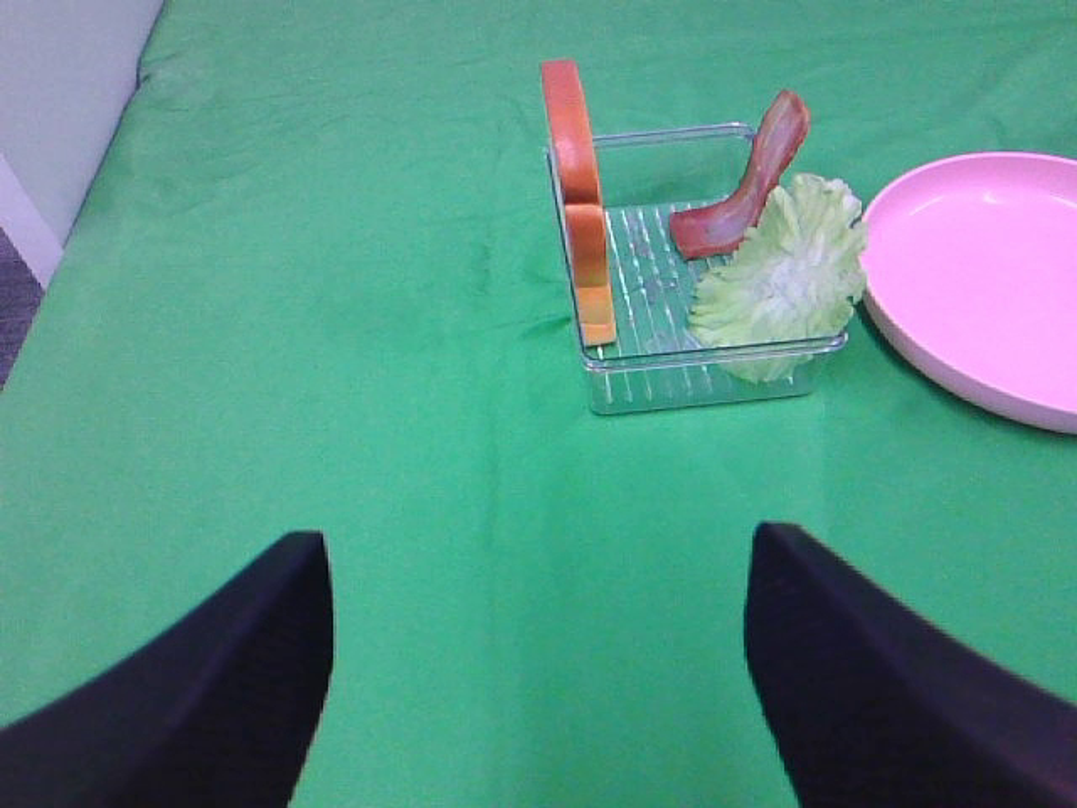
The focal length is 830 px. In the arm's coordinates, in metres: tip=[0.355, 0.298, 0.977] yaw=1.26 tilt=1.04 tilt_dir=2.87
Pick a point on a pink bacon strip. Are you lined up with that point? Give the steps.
Pink bacon strip: pixel (704, 231)
Where the gripper would land if lowered straight down: below the image
Error right in the image ~ 0.101 m
Error up in the image ~ 0.350 m
Image right, in the arm's axes = (cos(yaw), sin(yaw)) = (cos(1.26), sin(1.26)) = (0.306, 0.952)
Image up, in the arm's axes = (-sin(yaw), cos(yaw)) = (-0.952, 0.306)
Move = error right * image right + error up * image up = 0.101 * (0.306, 0.952) + 0.350 * (-0.952, 0.306) = (-0.302, 0.203) m
Target = tip + move = (0.355, 0.298) + (-0.302, 0.203) = (0.053, 0.501) m
Length of the move = sqrt((-0.302)**2 + 0.203**2) = 0.364 m
Lined up (within 0.02 m)? 0.364 >= 0.02, so no
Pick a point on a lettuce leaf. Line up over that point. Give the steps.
Lettuce leaf: pixel (791, 285)
Where the gripper would land if lowered straight down: below the image
Error right in the image ~ 0.133 m
Error up in the image ~ 0.266 m
Image right, in the arm's axes = (cos(yaw), sin(yaw)) = (cos(1.26), sin(1.26)) = (0.306, 0.952)
Image up, in the arm's axes = (-sin(yaw), cos(yaw)) = (-0.952, 0.306)
Move = error right * image right + error up * image up = 0.133 * (0.306, 0.952) + 0.266 * (-0.952, 0.306) = (-0.213, 0.208) m
Target = tip + move = (0.355, 0.298) + (-0.213, 0.208) = (0.142, 0.506) m
Length of the move = sqrt((-0.213)**2 + 0.208**2) = 0.298 m
Lined up already (within 0.02 m)? 0.298 >= 0.02, so no
